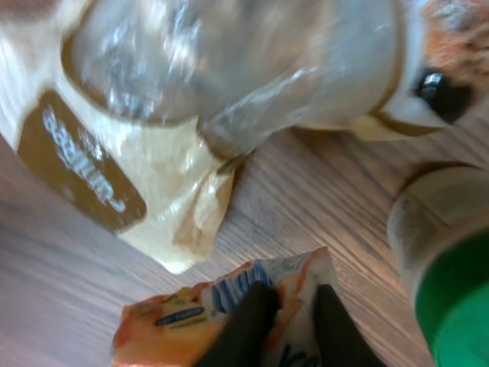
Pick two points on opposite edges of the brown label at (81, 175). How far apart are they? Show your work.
Actual size ≈ 6.9 cm
Edges: (29, 114), (126, 228)
Apparent size = √((126 - 29)² + (228 - 114)²) = 150 px
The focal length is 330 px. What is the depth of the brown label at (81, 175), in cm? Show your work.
Depth = focal length · actual size / apparent size = 330 · 6.9 / 150 = 15.2 cm
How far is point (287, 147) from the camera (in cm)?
17.6
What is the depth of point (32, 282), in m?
0.23
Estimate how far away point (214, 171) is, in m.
0.14
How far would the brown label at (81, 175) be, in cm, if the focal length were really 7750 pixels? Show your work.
Depth = focal length · actual size / apparent size = 7750 · 6.9 / 150 = 356.5 cm
